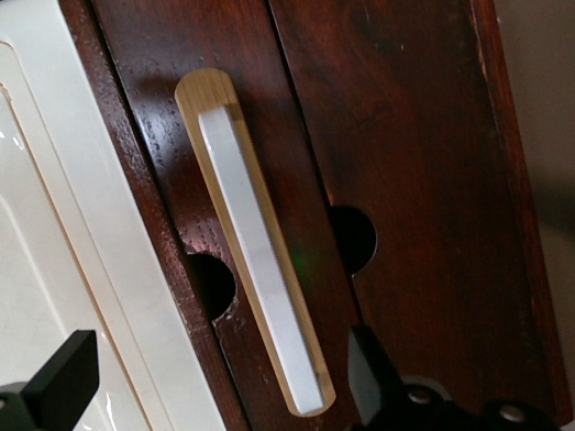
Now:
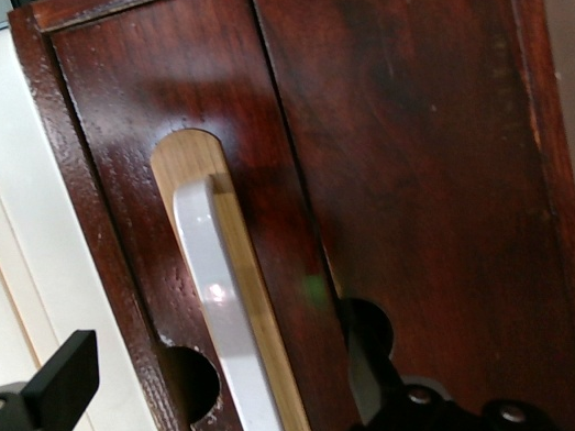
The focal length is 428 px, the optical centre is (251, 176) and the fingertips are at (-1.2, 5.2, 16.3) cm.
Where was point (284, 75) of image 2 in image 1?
[282, 21]
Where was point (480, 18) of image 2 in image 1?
out of view
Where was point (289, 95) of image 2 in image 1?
[287, 38]
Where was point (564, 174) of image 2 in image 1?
[506, 100]
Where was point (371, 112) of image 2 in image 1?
[352, 51]
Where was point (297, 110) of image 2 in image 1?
[293, 50]
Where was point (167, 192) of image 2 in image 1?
[190, 121]
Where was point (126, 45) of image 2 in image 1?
out of view
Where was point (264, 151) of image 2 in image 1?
[267, 85]
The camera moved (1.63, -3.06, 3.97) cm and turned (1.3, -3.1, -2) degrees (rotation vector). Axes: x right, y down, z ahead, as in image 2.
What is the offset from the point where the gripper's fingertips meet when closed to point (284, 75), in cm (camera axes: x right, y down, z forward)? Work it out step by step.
Match in image 1: (282, 21)
Lens distortion: small
With the camera's turn undone = (282, 21) rotated by (-1.3, 3.1, 2) degrees = (310, 33)
Disparity in y = 33 − 75 = -42 px
Pixels from centre = 33 − 176 = -143 px
Depth = (focal length × move down − pixels from centre × move ahead) / disparity = (428 × (-3.06) − (-143) × 3.97) / (-42) = (-1309.68 − (-567.71)) / (-42) = -741.97 / (-42) = 17.7 cm
Right of the camera = (x − centre x) × depth / focal length = (284 − 251) × 17.7 / 428 = 1.4 cm
Down from the camera = (y − centre y) × depth / focal length = (75 − 176) × 17.7 / 428 = -4.2 cm
Offset = (right, down, depth) − fingertips = (1.4, -4.2, 17.7) − (-1.2, 5.2, 16.3) = (2.6, -9.4, 1.4) cm
Is that point where the fingertips would close? no
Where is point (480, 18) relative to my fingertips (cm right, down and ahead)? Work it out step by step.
Match in image 1: out of view, so can't triangulate
Estimated depth ≈ 17.1 cm
Right of the camera ≈ 9.3 cm
Down from the camera ≈ -6.4 cm
Offset = (right, down, depth) − fingertips = (9.3, -6.4, 17.1) − (-1.2, 5.2, 16.3) = (10.5, -11.6, 0.8) cm
Is that point where the fingertips would close? no
